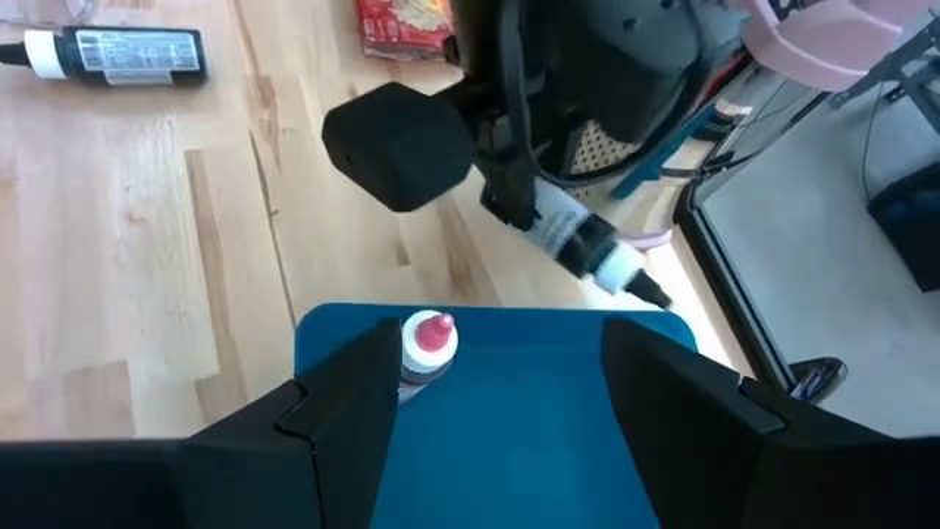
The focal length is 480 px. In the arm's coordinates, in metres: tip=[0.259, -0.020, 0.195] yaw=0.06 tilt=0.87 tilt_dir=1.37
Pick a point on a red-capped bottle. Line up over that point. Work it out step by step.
Red-capped bottle: at (423, 341)
Going straight down, the gripper lands at: (384, 442)
Gap right in the image ≈ 0.001 m
Gap up in the image ≈ 0.033 m
Image right, in the arm's axes = (cos(yaw), sin(yaw)) = (cos(0.06), sin(0.06)) = (0.998, 0.060)
Image up, in the arm's axes = (-sin(yaw), cos(yaw)) = (-0.060, 0.998)
Move = gap right × image right + gap up × image up = 0.001 × (0.998, 0.060) + 0.033 × (-0.060, 0.998) = (-0.001, 0.033) m
Target = tip + move = (0.259, -0.020) + (-0.001, 0.033) = (0.258, 0.013) m
Distance to move = √((-0.001)² + 0.033²) = 0.033 m
Lined up before moving (within 0.02 m)? 0.033 ≥ 0.02, so no
